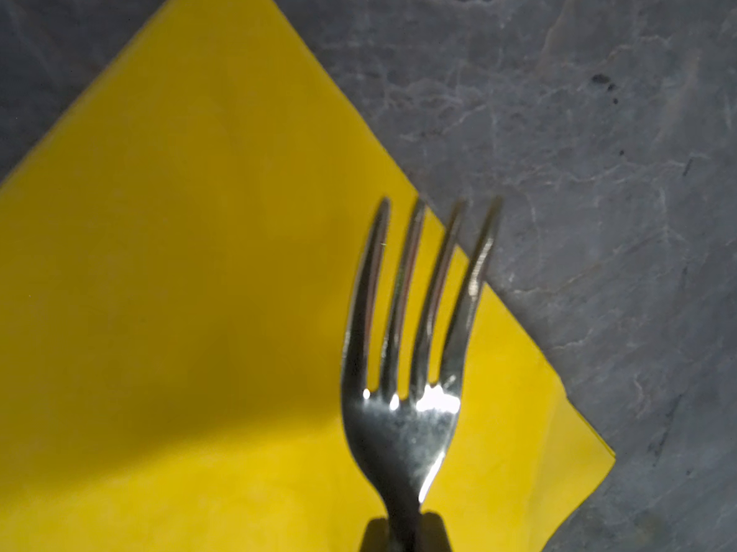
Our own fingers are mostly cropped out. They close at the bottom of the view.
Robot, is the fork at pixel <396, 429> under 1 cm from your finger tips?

no

